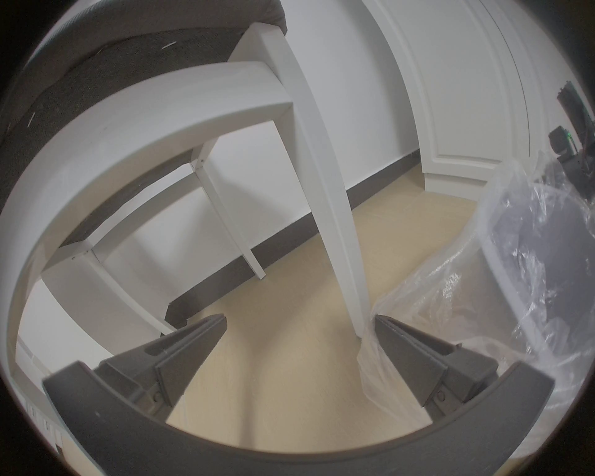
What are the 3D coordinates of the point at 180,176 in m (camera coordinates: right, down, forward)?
(-0.318, -0.170, 0.360)

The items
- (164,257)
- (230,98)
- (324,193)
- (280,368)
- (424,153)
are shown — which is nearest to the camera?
(230,98)

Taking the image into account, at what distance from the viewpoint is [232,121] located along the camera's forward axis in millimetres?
69

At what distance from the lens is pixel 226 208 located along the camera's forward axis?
17.90 inches

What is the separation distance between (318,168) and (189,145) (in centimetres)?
8.1

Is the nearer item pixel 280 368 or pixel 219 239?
pixel 280 368

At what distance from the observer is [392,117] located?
62.8 cm

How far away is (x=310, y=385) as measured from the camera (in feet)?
0.72

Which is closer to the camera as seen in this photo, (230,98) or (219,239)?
(230,98)

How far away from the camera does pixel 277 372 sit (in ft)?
0.84

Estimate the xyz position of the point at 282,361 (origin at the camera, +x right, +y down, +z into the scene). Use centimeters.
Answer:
(-3.1, 24.7, 27.5)

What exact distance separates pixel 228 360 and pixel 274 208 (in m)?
0.46

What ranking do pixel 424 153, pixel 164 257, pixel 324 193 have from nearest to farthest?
1. pixel 324 193
2. pixel 164 257
3. pixel 424 153

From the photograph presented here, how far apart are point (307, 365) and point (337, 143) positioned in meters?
0.69

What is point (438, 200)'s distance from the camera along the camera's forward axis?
1.562 ft

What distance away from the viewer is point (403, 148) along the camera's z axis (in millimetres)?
721

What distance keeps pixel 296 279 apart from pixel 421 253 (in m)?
0.35

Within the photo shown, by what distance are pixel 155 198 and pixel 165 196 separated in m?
0.03

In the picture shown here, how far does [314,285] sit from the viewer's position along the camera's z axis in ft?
1.38

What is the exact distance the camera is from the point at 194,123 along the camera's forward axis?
0.06 meters

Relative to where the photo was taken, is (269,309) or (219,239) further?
(219,239)

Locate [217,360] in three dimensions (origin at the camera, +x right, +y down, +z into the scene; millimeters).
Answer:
(-201, 303, 315)

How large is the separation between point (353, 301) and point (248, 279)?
43.9 centimetres
